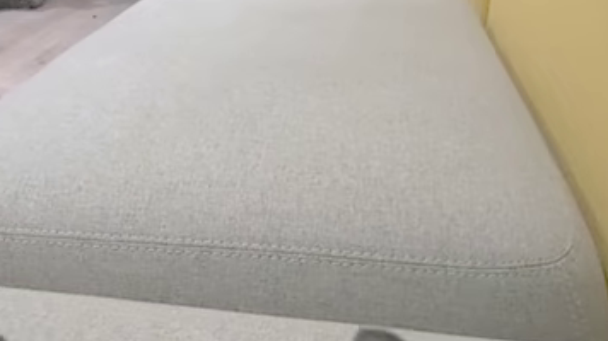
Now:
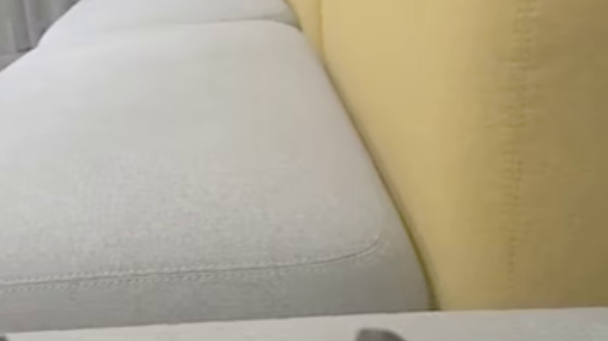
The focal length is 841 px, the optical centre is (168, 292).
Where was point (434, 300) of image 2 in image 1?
out of view
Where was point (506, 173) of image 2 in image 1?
out of view
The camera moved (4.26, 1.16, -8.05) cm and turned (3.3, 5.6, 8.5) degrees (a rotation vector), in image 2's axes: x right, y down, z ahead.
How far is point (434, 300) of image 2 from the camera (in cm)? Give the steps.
Match in image 1: out of view, so can't triangulate
Depth by eye ≈ 70.0 cm
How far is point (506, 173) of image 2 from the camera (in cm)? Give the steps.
Match in image 1: out of view, so can't triangulate
Depth by eye ≈ 57.0 cm
